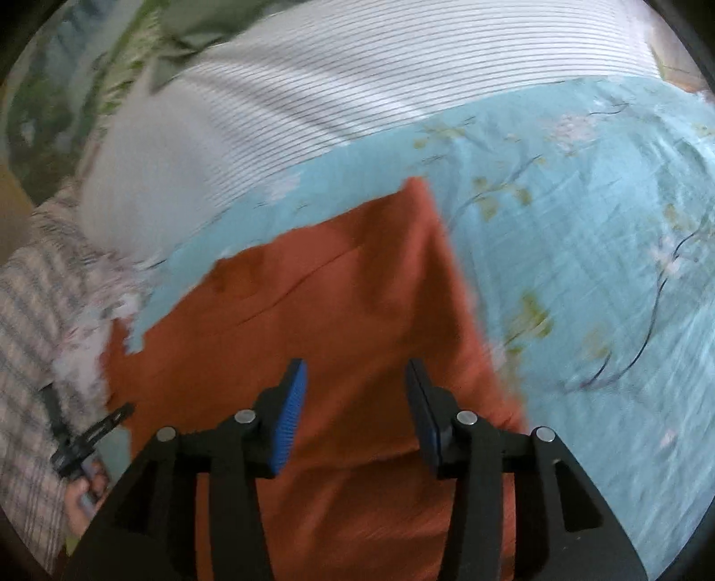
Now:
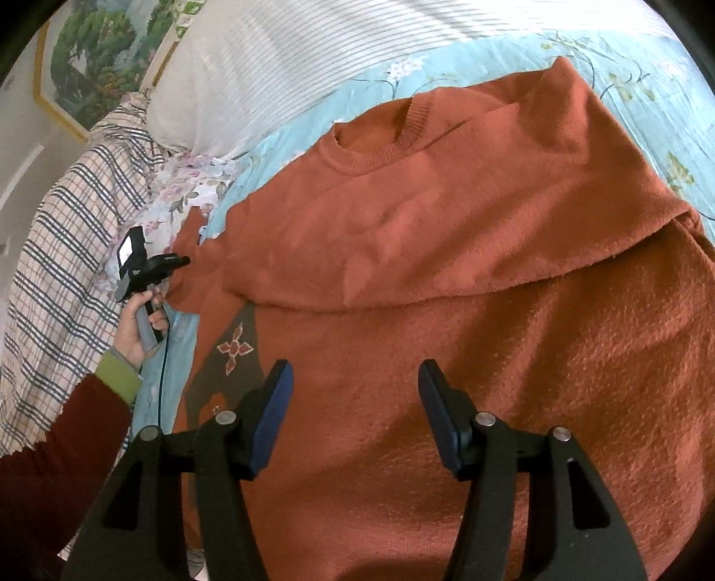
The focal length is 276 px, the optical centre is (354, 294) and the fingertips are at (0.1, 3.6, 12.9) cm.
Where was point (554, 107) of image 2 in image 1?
[386, 259]
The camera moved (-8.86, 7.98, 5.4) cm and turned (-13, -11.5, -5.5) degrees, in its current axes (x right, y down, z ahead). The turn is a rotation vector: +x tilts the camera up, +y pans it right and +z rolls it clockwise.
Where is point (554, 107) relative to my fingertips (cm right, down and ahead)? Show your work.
Match in image 1: (386, 259)
Lens distortion: too large to triangulate
Depth by eye ≈ 13.4 cm
Right of the camera ≈ 15.8 cm
Down from the camera ≈ -14.8 cm
Offset = (right, down, depth) - fingertips = (15.8, -14.8, 13.4) - (0.1, 3.6, 12.9) = (15.7, -18.4, 0.5) cm
Between the fingers? no
